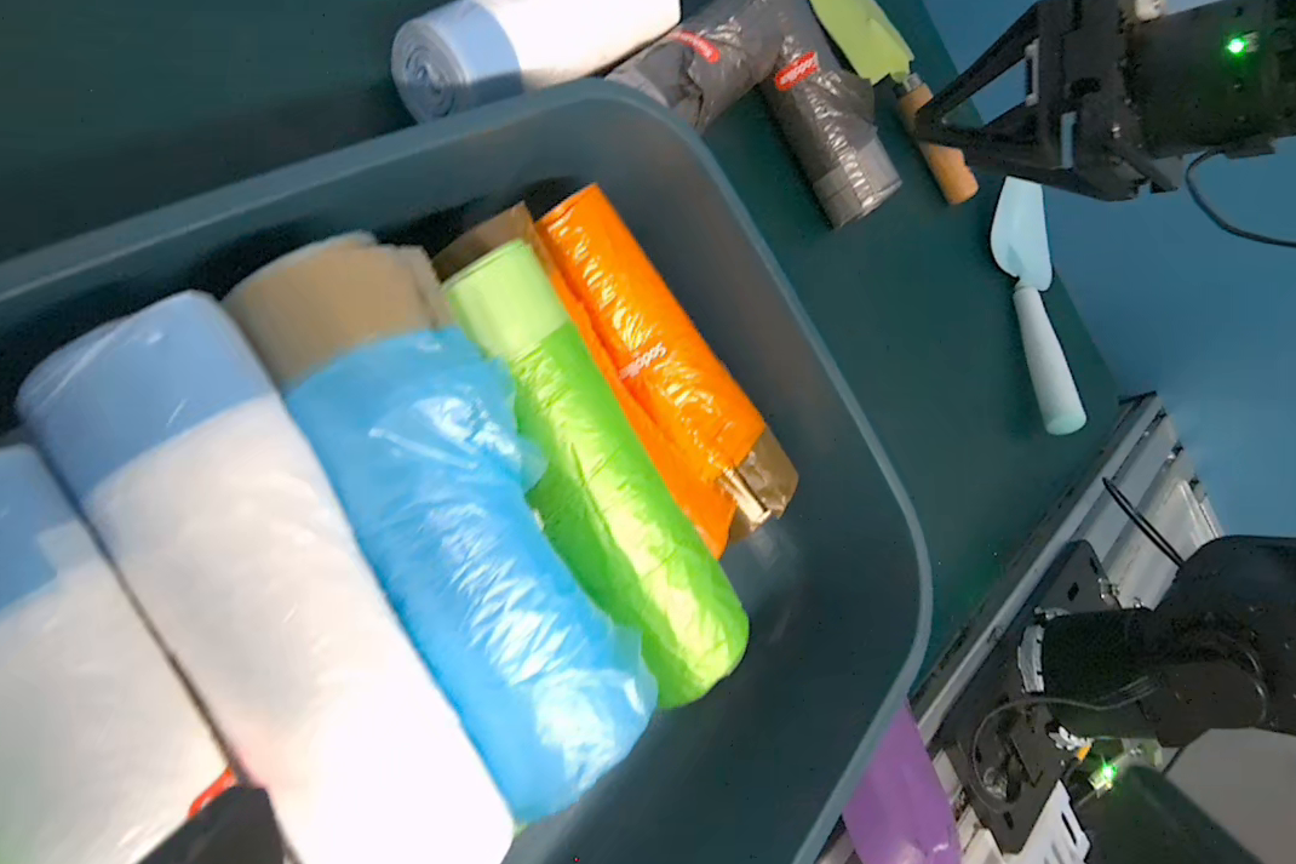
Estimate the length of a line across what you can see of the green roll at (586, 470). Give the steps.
Real span ~ 14.4 cm
Opposite edges: (466, 268), (713, 685)
Span in the image = sqrt((713 - 466)**2 + (685 - 268)**2) = 485 px
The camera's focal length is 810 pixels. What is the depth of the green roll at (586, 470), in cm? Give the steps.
Distance = focal length * real span / span in the image = 810 * 14.4 / 485 = 24.0 cm
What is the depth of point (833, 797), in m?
0.269
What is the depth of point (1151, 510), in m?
0.620
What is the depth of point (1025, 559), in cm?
50.4
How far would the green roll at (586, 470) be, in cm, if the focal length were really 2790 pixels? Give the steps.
Distance = focal length * real span / span in the image = 2790 * 14.4 / 485 = 82.8 cm
